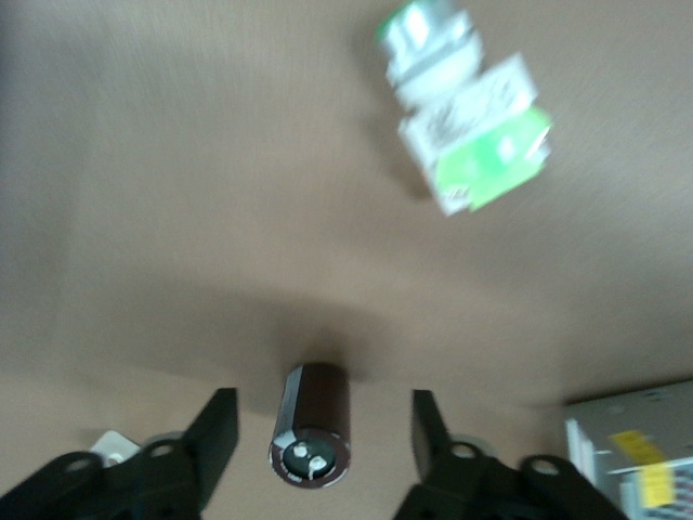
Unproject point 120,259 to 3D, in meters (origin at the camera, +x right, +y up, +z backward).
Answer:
(-0.093, 0.002, -0.169)

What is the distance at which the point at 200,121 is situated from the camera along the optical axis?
152 millimetres

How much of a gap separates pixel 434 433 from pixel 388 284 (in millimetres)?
64

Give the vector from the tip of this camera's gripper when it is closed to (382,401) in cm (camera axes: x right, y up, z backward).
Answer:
(2.5, 0.0, -2.7)

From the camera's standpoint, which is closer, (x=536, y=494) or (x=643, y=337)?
(x=536, y=494)

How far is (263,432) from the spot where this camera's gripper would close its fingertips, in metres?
0.047

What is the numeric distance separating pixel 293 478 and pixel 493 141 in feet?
0.434

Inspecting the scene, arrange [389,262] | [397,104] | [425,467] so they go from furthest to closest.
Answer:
[389,262] → [397,104] → [425,467]

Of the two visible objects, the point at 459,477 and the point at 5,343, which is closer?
the point at 459,477

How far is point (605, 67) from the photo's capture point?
0.474ft

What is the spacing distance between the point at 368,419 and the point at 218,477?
78 millimetres

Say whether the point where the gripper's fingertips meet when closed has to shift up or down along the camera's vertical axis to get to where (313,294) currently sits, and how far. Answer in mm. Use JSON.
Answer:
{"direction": "up", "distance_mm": 50}

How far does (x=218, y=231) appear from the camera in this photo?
0.542 ft

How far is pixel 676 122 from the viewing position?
15.0cm

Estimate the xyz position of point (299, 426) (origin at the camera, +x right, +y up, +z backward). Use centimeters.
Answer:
(-1.8, -5.7, -14.8)

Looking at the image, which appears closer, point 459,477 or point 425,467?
point 459,477

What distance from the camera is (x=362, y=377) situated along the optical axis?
0.614ft

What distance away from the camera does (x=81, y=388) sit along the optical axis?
0.621 feet

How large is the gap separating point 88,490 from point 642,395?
0.696ft

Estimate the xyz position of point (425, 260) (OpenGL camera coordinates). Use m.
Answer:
(0.030, 0.002, -0.169)

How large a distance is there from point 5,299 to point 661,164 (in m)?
0.267

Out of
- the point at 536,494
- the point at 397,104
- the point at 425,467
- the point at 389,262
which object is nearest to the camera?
the point at 536,494

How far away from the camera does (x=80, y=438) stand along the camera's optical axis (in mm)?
198

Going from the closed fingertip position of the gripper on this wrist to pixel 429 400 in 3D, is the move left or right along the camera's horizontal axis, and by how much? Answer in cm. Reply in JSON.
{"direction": "right", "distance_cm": 3.8}

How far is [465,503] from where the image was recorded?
0.279 feet

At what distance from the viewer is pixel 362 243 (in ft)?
0.547

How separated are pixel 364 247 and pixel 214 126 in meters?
0.072
